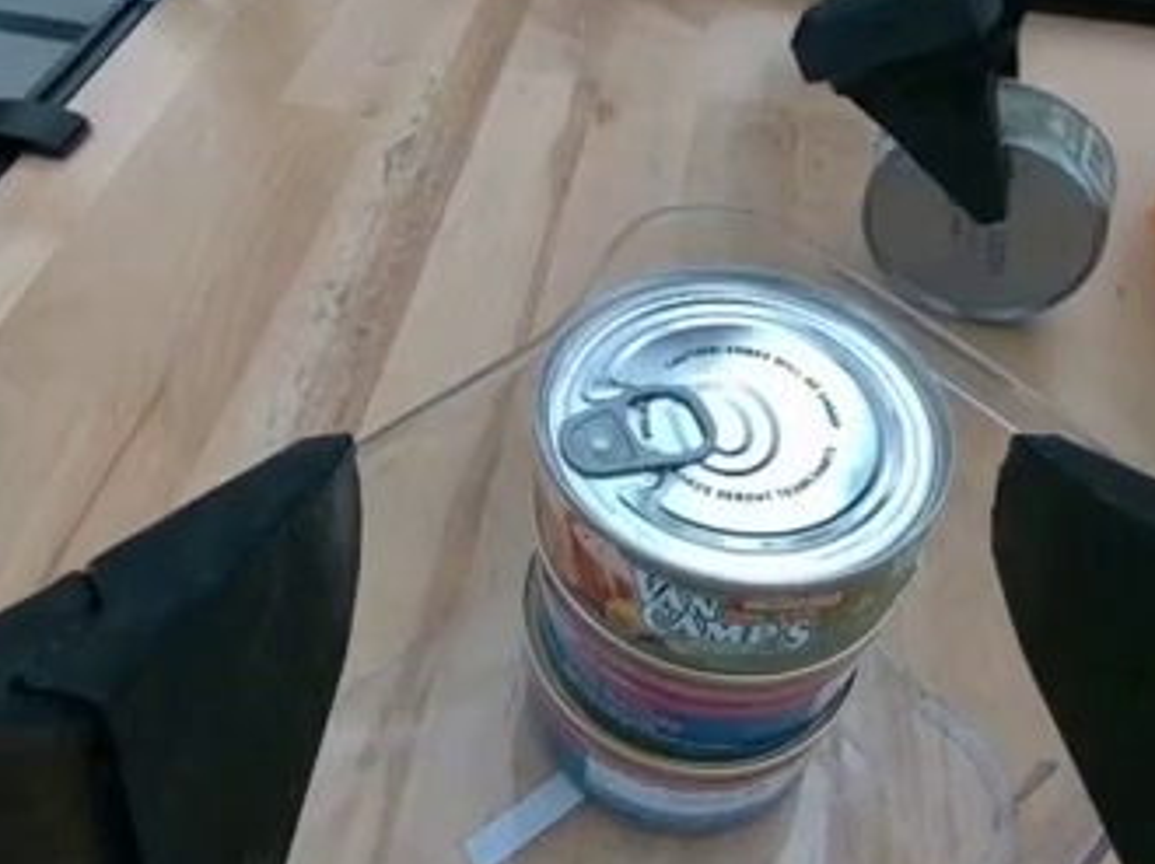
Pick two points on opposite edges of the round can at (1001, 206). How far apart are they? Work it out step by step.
True span ~ 8.9 cm
Edges: (878, 268), (1110, 152)
Span in pixels = sqrt((1110 - 878)**2 + (268 - 152)**2) = 259 px
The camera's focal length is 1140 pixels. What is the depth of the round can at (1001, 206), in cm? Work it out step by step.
Distance = focal length * true span / span in pixels = 1140 * 8.9 / 259 = 39.2 cm
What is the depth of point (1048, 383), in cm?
40.5
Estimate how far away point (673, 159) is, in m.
0.495
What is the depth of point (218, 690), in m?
0.073
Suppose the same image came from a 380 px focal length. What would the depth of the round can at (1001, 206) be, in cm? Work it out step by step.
Distance = focal length * true span / span in pixels = 380 * 8.9 / 259 = 13.1 cm
